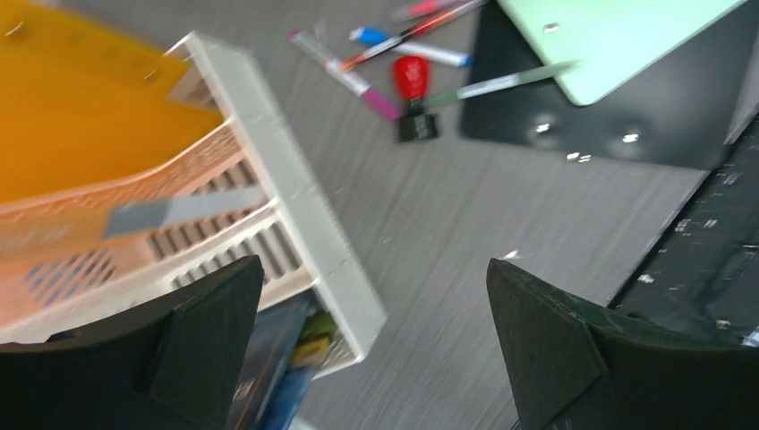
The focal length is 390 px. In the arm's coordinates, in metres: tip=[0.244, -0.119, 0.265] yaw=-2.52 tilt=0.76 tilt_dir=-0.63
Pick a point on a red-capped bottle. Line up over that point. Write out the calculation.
Red-capped bottle: at (417, 127)
Going straight down, the gripper lands at: (444, 195)
Offset right in the picture ≈ -0.024 m
Offset up in the picture ≈ 0.065 m
Picture right, in the arm's axes = (cos(yaw), sin(yaw)) = (cos(-2.52), sin(-2.52)) = (-0.813, -0.582)
Picture up, in the arm's axes = (-sin(yaw), cos(yaw)) = (0.582, -0.813)
Move = offset right × picture right + offset up × picture up = -0.024 × (-0.813, -0.582) + 0.065 × (0.582, -0.813) = (0.057, -0.039) m
New position = tip + move = (0.244, -0.119) + (0.057, -0.039) = (0.301, -0.158) m
Length of the move = √(0.057² + (-0.039)²) = 0.069 m
Lined up to begin with (within 0.02 m)? 0.069 ≥ 0.02, so no
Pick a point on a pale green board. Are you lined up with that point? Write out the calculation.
Pale green board: at (615, 33)
Going straight down, the gripper lands at: (444, 195)
Offset right in the picture ≈ 0.137 m
Offset up in the picture ≈ 0.142 m
Picture right, in the arm's axes = (cos(yaw), sin(yaw)) = (cos(-2.52), sin(-2.52)) = (-0.813, -0.582)
Picture up, in the arm's axes = (-sin(yaw), cos(yaw)) = (0.582, -0.813)
Move = offset right × picture right + offset up × picture up = 0.137 × (-0.813, -0.582) + 0.142 × (0.582, -0.813) = (-0.029, -0.195) m
New position = tip + move = (0.244, -0.119) + (-0.029, -0.195) = (0.215, -0.314) m
Length of the move = √((-0.029)² + (-0.195)²) = 0.197 m
Lined up (within 0.02 m)? 0.197 ≥ 0.02, so no
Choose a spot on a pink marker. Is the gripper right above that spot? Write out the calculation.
Pink marker: at (304, 40)
Going straight down, the gripper lands at: (444, 195)
Offset right in the picture ≈ -0.146 m
Offset up in the picture ≈ 0.155 m
Picture right, in the arm's axes = (cos(yaw), sin(yaw)) = (cos(-2.52), sin(-2.52)) = (-0.813, -0.582)
Picture up, in the arm's axes = (-sin(yaw), cos(yaw)) = (0.582, -0.813)
Move = offset right × picture right + offset up × picture up = -0.146 × (-0.813, -0.582) + 0.155 × (0.582, -0.813) = (0.209, -0.041) m
New position = tip + move = (0.244, -0.119) + (0.209, -0.041) = (0.453, -0.160) m
Length of the move = √(0.209² + (-0.041)²) = 0.213 m
Lined up (within 0.02 m)? 0.213 ≥ 0.02, so no
